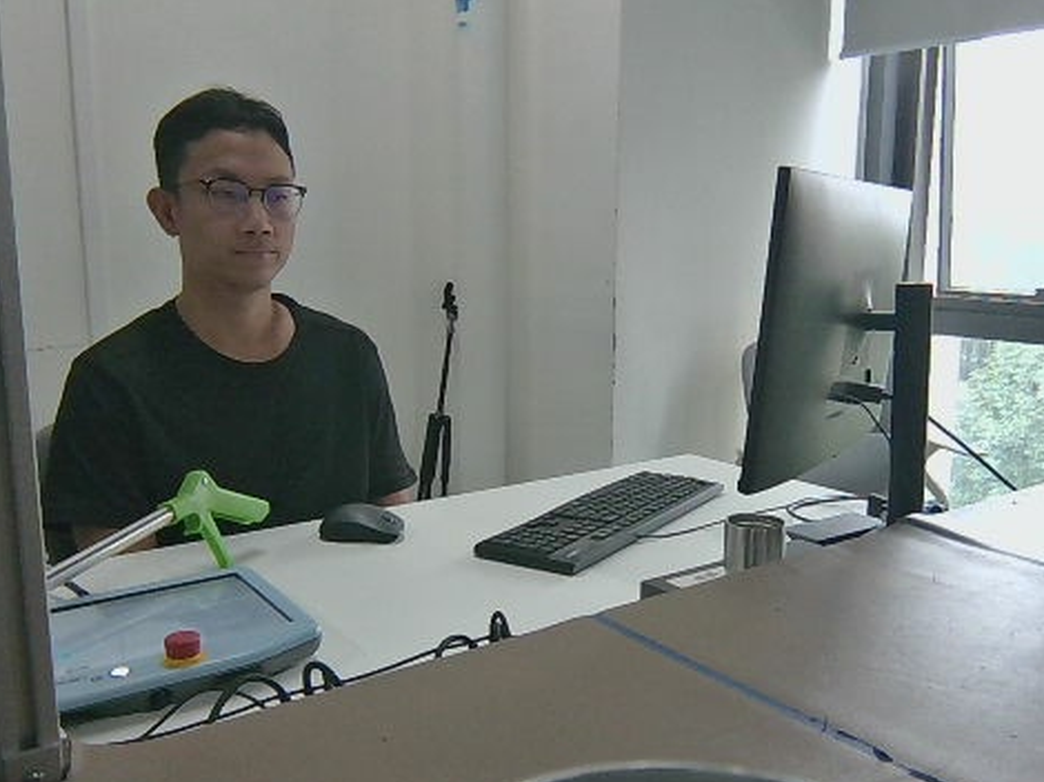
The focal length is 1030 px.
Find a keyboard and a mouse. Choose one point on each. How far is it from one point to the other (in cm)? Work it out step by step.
Keyboard: at (583, 532), depth ≈ 129.1 cm
Mouse: at (372, 523), depth ≈ 129.4 cm
Offset in the image plane ≈ 26.4 cm
Depth offset = 129.4 − 129.1 = 0.3 cm
Total distance = √(offset in the image plane² + depth offset²) = √(26.4² + 0.3²) = 26.4 cm
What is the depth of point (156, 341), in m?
1.369
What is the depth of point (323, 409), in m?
1.459
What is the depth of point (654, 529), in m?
1.350
